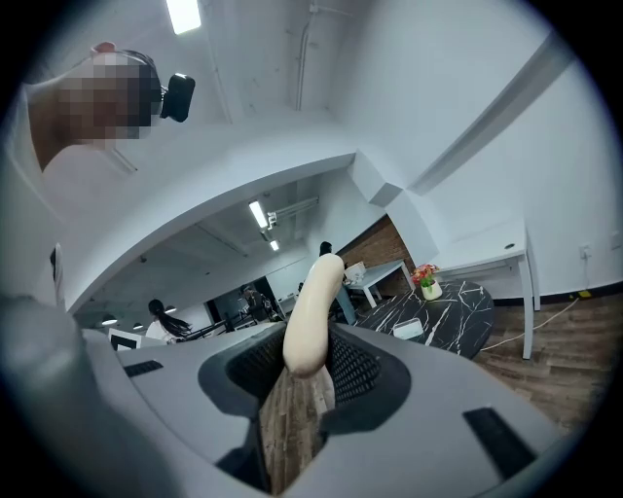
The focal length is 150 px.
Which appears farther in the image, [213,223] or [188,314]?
[188,314]

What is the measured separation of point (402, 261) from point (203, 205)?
250.4cm

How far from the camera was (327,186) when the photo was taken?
2.816 metres

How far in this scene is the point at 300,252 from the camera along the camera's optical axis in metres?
5.809

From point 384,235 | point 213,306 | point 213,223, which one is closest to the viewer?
point 384,235

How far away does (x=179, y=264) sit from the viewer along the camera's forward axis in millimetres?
3917

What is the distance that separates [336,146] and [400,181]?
0.797m

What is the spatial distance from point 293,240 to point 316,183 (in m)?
3.094

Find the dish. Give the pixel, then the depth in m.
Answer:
(409,330), 0.504 m

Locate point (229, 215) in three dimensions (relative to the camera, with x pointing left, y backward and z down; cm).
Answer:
(192.0, -320.6, -84.2)

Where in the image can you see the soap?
[311, 316]

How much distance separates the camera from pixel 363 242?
9.119 feet

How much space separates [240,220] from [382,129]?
357.7cm

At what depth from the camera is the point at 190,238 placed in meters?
3.205

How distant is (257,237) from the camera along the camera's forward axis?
5.059m

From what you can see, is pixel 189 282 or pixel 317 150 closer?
pixel 317 150

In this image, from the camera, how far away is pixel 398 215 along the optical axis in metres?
1.502

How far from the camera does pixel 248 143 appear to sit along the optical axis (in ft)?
4.315

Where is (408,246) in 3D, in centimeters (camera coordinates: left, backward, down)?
(-115.7, -154.5, -4.9)
